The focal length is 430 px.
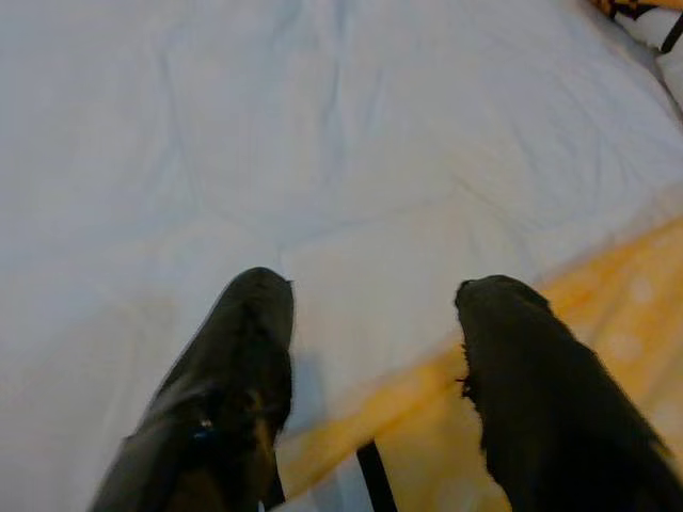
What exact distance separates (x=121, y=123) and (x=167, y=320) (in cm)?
10.4

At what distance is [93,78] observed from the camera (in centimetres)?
21.2

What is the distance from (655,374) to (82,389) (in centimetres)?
20.2

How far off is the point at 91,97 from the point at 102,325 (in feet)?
0.388

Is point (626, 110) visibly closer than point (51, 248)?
No

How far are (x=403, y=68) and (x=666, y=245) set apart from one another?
16.1cm

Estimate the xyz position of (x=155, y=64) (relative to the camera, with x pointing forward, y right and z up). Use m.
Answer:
(0.223, -0.100, 0.097)

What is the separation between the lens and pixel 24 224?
0.564 feet

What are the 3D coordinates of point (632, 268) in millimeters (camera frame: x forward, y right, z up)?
(180, 120, -7)

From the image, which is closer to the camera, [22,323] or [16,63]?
[22,323]

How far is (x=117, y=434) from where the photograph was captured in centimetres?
14.1

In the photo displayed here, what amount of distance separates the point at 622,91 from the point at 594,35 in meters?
0.049

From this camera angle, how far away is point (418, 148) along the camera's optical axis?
223 millimetres

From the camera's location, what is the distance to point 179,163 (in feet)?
0.645

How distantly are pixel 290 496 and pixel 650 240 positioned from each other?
0.180 meters

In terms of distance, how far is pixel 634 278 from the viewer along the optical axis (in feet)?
0.579

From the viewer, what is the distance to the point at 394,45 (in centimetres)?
26.0

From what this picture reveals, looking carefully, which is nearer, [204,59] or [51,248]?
[51,248]

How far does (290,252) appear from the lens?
182mm

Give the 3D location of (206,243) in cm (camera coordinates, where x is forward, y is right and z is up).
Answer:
(17.9, -5.8, 0.3)

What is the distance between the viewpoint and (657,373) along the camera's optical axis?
156 millimetres
